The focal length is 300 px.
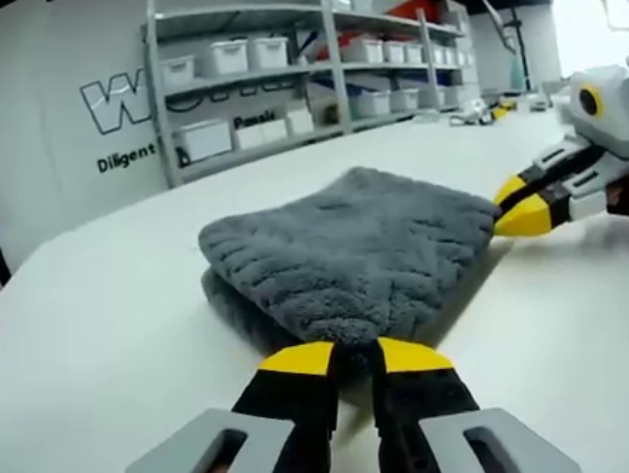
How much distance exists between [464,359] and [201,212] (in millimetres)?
516

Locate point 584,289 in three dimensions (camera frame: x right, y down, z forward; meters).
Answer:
(0.187, 0.045, 0.147)

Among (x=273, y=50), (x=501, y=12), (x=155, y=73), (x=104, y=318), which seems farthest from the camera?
(x=501, y=12)

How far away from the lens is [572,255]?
0.183 metres

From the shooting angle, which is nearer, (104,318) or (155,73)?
(104,318)

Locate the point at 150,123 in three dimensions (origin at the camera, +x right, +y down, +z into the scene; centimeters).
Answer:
(-146.7, -93.2, 222.0)

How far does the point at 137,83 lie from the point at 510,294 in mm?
2859

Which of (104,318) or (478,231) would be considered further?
(104,318)

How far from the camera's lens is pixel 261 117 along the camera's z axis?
112.57 inches

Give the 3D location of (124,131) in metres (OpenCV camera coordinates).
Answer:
(-1.664, -0.833, 2.104)

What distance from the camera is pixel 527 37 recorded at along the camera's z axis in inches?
149.49

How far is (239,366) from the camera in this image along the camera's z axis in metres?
0.178

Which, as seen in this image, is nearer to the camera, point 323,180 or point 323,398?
point 323,398

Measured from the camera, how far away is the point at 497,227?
0.725ft

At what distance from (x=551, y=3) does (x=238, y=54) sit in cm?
577.7

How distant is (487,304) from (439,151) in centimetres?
55.7

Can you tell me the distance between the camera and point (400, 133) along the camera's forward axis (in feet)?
3.487

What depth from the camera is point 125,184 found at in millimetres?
2244

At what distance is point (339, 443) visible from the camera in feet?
0.387

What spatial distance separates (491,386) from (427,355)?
0.215 feet

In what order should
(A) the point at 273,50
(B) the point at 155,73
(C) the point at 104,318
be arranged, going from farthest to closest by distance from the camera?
(A) the point at 273,50, (B) the point at 155,73, (C) the point at 104,318

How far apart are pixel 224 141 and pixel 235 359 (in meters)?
2.478

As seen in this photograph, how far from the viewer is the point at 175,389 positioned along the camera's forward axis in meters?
0.163
